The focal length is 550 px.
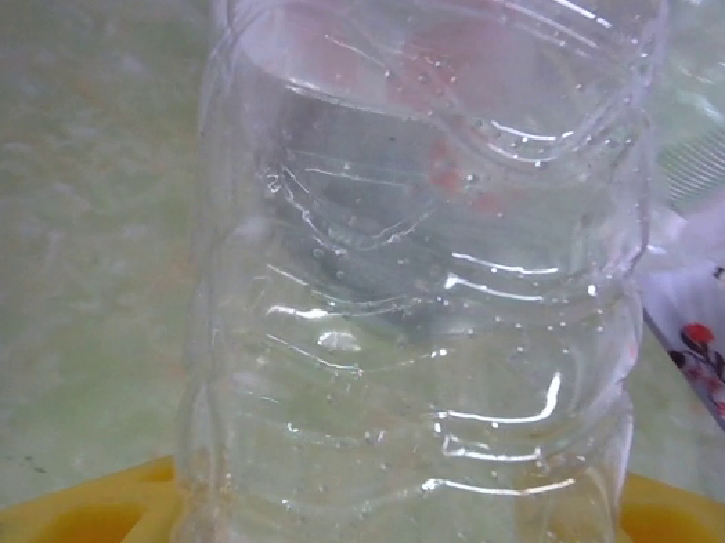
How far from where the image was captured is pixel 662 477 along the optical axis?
48.6 centimetres

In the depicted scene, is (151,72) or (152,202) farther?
(151,72)

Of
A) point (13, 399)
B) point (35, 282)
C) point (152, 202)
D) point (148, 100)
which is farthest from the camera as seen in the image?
point (148, 100)

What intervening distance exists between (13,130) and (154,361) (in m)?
0.164

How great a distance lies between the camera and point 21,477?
23.4 centimetres

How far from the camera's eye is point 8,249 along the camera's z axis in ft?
0.923

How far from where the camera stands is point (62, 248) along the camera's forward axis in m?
0.298

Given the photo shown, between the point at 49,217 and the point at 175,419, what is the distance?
13.4 cm

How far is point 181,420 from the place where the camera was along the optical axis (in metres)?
0.284

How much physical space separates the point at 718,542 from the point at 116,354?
27.9 cm

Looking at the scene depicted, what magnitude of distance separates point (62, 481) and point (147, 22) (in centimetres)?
35.3

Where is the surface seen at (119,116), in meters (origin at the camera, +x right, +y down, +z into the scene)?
(-0.164, -0.105, 0.367)

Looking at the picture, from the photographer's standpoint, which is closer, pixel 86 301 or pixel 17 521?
pixel 17 521

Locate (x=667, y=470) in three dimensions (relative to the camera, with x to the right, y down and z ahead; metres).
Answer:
(0.283, 0.185, 0.498)

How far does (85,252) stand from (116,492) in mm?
264

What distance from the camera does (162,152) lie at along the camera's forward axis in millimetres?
371

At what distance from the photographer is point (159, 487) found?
0.075 m

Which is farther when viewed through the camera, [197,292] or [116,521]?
[197,292]

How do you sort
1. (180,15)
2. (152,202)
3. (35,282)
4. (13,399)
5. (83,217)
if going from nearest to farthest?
1. (13,399)
2. (35,282)
3. (83,217)
4. (152,202)
5. (180,15)

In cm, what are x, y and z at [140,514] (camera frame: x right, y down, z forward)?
(-2.8, 3.1, 6.8)

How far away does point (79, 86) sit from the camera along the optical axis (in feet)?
1.189

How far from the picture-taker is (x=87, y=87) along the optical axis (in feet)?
1.199

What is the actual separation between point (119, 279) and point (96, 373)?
57mm
